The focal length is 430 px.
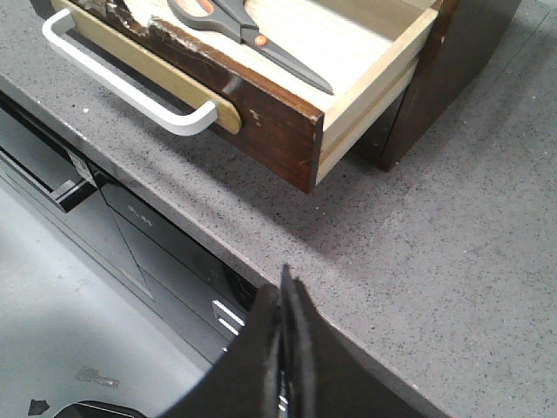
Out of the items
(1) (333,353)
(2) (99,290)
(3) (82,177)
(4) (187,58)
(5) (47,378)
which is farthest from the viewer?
(2) (99,290)

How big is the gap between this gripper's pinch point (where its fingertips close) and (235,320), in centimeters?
53.2

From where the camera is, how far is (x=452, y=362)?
0.34 meters

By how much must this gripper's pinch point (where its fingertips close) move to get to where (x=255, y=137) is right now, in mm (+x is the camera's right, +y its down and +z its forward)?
(-17, -74, 175)

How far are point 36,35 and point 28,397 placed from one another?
3.167 ft

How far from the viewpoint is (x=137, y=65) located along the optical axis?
0.33 m

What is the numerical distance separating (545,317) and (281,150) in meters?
0.28

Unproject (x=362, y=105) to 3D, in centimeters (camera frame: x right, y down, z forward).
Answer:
(5.8, -6.2, 28.8)

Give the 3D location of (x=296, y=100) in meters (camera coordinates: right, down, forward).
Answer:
(0.012, -0.056, 0.243)

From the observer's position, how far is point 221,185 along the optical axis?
43.2 cm

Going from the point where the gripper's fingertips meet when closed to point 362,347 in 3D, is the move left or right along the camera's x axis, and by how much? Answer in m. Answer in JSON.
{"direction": "right", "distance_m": 0.067}

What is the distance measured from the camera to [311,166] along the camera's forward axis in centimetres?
27.2

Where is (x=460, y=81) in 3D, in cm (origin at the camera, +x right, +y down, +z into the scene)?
(20.4, -12.9, 47.6)

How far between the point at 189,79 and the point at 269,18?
136mm

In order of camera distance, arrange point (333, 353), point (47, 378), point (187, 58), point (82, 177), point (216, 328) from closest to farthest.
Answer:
point (333, 353), point (187, 58), point (82, 177), point (216, 328), point (47, 378)

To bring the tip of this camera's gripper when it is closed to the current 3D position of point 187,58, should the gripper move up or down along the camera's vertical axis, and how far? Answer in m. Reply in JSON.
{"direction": "up", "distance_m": 0.123}

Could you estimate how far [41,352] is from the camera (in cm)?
117.1

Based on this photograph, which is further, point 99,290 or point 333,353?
point 99,290

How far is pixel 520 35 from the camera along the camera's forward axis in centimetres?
60.4

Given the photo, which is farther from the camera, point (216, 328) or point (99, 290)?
point (99, 290)

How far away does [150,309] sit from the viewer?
123.5 cm

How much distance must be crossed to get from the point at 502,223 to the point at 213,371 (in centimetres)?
41.9

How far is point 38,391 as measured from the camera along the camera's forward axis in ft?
3.66

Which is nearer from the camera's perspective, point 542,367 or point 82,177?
point 542,367

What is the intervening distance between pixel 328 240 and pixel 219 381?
1.102 feet

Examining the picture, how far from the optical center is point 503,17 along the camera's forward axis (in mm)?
459

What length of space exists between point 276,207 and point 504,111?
0.31 m
